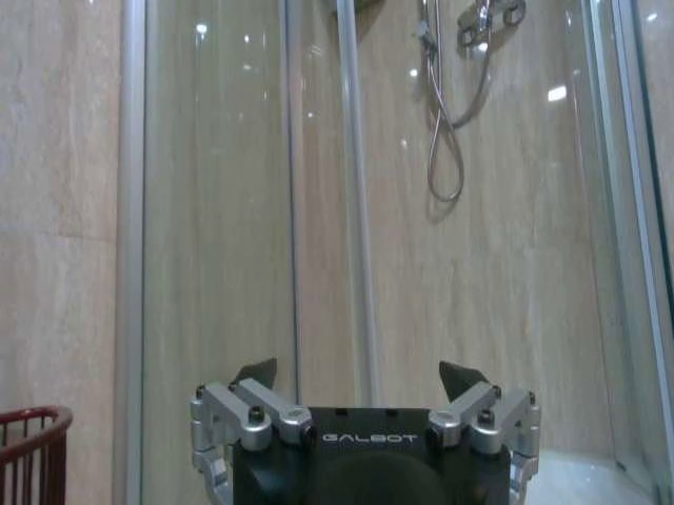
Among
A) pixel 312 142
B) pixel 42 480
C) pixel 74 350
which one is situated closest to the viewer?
pixel 42 480

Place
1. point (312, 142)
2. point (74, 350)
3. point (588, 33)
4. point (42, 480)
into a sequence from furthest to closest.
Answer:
point (312, 142) → point (588, 33) → point (74, 350) → point (42, 480)

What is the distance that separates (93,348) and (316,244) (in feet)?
2.161

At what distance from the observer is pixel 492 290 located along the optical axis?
106.8 centimetres

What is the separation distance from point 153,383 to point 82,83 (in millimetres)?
406

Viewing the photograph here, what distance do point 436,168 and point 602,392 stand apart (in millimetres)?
682

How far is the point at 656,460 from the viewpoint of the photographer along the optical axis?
633mm

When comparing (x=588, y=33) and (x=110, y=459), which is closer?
(x=110, y=459)

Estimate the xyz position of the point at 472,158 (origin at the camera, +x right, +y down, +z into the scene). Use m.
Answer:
(0.433, -0.246, 1.136)

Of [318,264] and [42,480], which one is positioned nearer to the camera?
[42,480]

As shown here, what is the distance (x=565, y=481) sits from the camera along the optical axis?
84.9 centimetres

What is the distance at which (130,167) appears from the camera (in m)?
0.622

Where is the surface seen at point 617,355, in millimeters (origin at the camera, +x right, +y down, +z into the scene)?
(661, 176, 816)

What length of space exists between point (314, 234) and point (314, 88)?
0.382 metres

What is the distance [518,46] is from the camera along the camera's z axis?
1101 millimetres

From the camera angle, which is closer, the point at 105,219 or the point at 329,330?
the point at 105,219

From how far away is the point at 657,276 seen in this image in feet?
1.944

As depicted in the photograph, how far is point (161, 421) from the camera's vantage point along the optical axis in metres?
0.607

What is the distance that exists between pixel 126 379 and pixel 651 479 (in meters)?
0.999

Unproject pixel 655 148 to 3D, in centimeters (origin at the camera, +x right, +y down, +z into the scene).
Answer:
(56.3, -14.6, 61.3)

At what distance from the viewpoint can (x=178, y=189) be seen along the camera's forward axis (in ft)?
2.168

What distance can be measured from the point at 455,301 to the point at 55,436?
1011 millimetres

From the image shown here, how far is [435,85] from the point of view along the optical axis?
121.3cm
